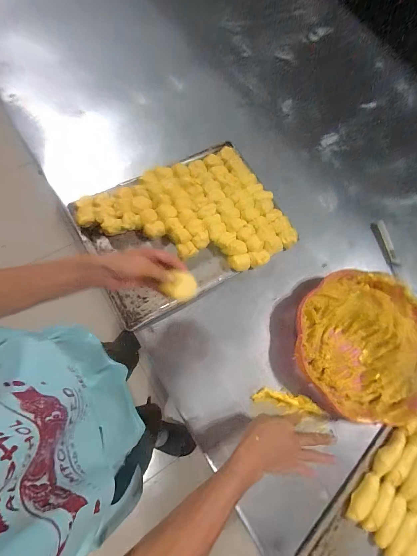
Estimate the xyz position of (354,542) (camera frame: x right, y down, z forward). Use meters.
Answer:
(0.260, 0.472, 0.468)

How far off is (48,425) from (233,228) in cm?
47.0

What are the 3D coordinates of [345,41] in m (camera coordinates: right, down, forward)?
(0.319, -0.549, 0.609)

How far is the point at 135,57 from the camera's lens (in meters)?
0.66

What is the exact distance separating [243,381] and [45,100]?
1177 millimetres

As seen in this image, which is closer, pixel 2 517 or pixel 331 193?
pixel 2 517

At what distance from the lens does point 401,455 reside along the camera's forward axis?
498mm

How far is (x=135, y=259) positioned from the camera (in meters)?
0.41

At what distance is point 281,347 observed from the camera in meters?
0.56

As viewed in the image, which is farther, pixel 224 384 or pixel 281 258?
pixel 281 258

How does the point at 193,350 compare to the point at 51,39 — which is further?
the point at 51,39

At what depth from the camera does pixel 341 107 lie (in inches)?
29.16

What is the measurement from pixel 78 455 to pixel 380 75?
1.06 meters

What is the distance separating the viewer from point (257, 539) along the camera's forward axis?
46.5 centimetres

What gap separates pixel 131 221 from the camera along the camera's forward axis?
587 mm

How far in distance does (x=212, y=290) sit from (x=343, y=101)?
65.9 centimetres

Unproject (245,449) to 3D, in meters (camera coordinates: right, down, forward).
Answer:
(0.057, 0.262, 0.401)

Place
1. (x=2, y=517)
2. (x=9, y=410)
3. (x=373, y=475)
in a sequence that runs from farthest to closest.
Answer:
(x=373, y=475) → (x=9, y=410) → (x=2, y=517)

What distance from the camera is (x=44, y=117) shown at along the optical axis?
102.5cm

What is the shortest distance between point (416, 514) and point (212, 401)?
41.6 cm

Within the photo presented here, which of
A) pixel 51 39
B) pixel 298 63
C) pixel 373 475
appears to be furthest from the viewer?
pixel 51 39

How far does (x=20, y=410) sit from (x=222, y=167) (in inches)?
23.56

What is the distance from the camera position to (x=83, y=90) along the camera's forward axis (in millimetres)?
915
